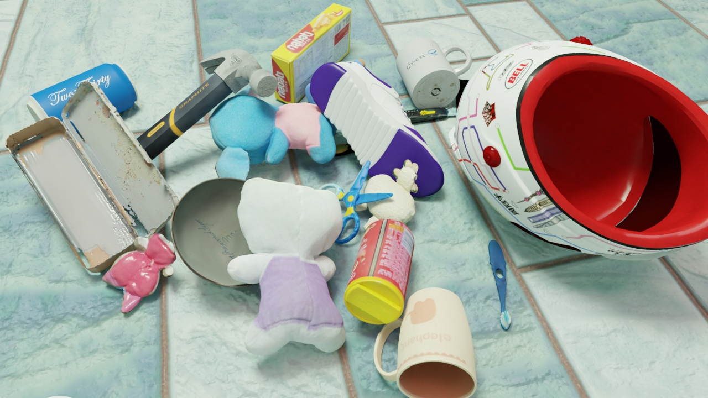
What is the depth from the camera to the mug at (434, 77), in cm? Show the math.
Edge pixels: (396, 62), (471, 62)
Real size across the line of sight ≈ 12.9 cm
Apparent size = 471 - 396 = 75 px
Focal length ≈ 510 px
Depth = focal length * real size / apparent size = 510 * 12.9 / 75 = 87.7 cm
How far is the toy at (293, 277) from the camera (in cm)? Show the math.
Edge pixels: (264, 178), (267, 356)
Real size across the line of sight ≈ 20.5 cm
Apparent size = sqrt((267 - 264)^2 + (356 - 178)^2) = 178 px
Depth = focal length * real size / apparent size = 510 * 20.5 / 178 = 58.7 cm
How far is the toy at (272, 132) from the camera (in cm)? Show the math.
Edge pixels: (211, 135), (334, 135)
Real size across the line of sight ≈ 18.1 cm
Apparent size = 334 - 211 = 123 px
Depth = focal length * real size / apparent size = 510 * 18.1 / 123 = 75.0 cm
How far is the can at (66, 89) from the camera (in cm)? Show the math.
Edge pixels: (35, 121), (130, 80)
Real size across the line of sight ≈ 16.3 cm
Apparent size = sqrt((130 - 35)^2 + (121 - 80)^2) = 103 px
Depth = focal length * real size / apparent size = 510 * 16.3 / 103 = 80.7 cm
